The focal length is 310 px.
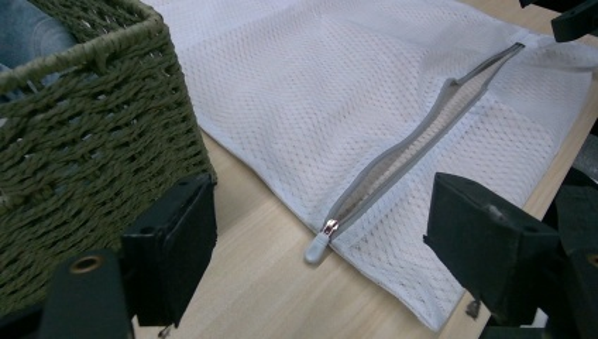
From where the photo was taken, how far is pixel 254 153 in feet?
0.801

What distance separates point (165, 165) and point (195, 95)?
0.120m

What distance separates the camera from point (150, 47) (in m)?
0.136

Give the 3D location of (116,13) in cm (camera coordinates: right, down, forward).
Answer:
(-9.9, -8.5, 16.5)

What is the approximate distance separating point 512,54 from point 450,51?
0.085 m

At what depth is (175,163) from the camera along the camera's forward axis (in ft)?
0.612

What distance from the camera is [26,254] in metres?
0.145

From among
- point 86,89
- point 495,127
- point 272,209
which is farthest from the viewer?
point 495,127

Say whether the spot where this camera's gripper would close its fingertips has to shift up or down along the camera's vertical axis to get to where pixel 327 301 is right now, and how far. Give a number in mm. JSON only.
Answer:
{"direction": "down", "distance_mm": 70}

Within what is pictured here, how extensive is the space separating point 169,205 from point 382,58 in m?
0.298

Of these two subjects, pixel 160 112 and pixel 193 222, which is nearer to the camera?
pixel 193 222

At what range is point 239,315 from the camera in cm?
17.2

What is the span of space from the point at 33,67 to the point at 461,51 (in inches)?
14.37

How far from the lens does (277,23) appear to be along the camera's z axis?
37.0 cm

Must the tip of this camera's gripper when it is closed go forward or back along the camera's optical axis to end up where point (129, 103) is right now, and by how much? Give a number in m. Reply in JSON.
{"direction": "forward", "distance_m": 0.031}

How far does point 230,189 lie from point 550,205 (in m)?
0.249

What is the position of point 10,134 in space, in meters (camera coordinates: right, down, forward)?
(-0.109, -0.013, 0.115)

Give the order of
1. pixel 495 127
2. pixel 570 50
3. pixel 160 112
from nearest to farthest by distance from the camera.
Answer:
pixel 160 112
pixel 495 127
pixel 570 50

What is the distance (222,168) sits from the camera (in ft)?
0.773

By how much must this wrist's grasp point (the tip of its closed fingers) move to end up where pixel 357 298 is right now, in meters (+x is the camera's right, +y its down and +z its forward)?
(0.025, 0.069, 0.068)

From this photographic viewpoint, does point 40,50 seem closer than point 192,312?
No

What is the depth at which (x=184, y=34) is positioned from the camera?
0.344 m

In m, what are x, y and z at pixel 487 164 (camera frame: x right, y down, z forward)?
(0.155, -0.004, 0.251)

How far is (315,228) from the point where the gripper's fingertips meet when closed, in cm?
9.9

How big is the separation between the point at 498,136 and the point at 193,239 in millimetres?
288

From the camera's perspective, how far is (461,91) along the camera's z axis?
0.311 meters

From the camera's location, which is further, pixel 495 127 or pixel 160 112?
pixel 495 127
